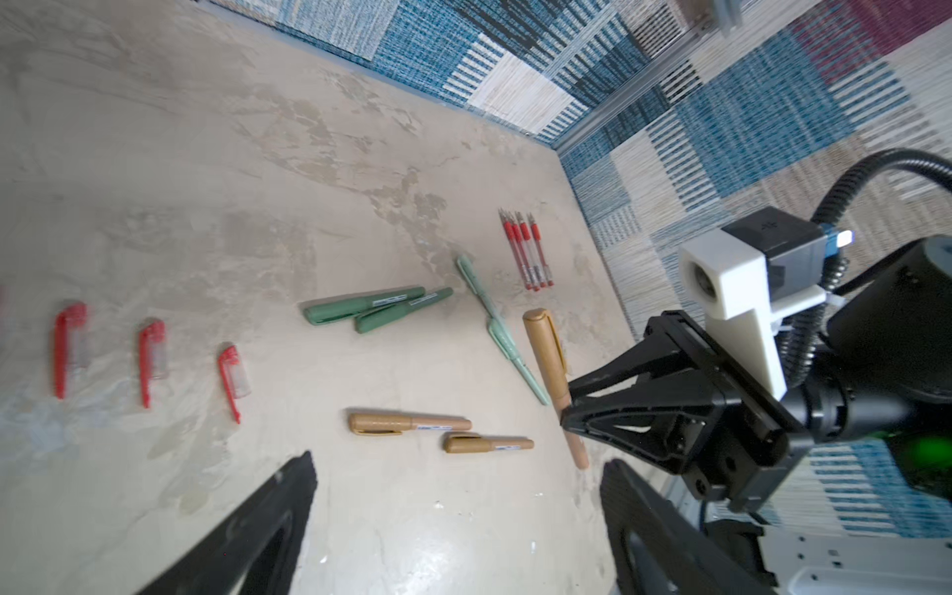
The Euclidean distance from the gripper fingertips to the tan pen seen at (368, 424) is 21.5 cm.
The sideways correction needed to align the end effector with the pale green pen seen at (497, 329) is 5.8 cm right.
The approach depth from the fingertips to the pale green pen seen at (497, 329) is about 31.1 cm.
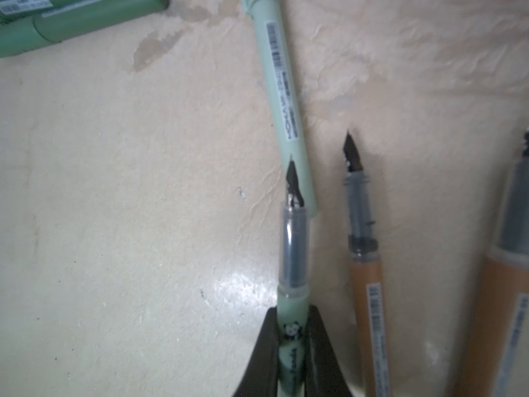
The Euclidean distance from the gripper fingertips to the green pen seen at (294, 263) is 3.6 cm.
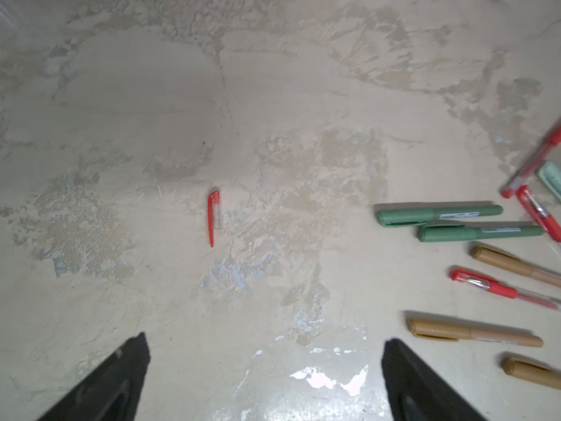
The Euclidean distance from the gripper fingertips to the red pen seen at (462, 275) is 26.6 cm.
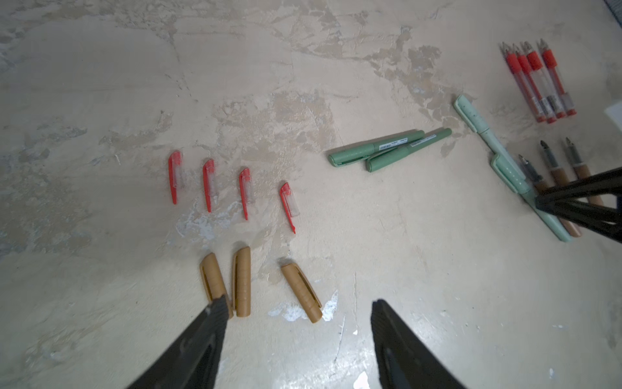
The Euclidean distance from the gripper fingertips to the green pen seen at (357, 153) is 19.9 cm.
